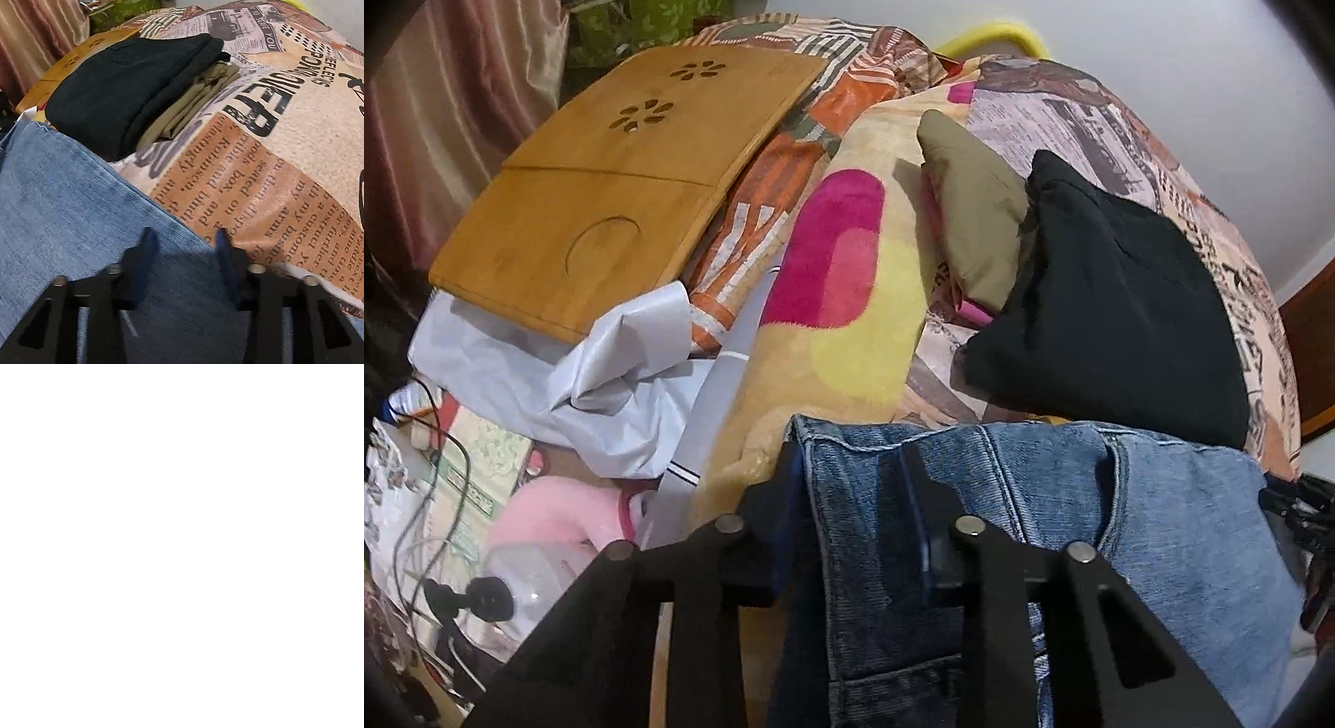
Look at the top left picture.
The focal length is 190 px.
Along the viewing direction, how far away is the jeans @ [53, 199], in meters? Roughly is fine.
About 0.12 meters.
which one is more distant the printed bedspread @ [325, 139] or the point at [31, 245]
The printed bedspread @ [325, 139].
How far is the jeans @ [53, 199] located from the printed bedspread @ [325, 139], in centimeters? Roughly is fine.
About 23 centimeters.
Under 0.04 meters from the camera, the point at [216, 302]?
No.
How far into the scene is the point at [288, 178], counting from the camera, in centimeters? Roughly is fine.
About 13 centimeters.
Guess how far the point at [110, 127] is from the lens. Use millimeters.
About 170 millimeters.
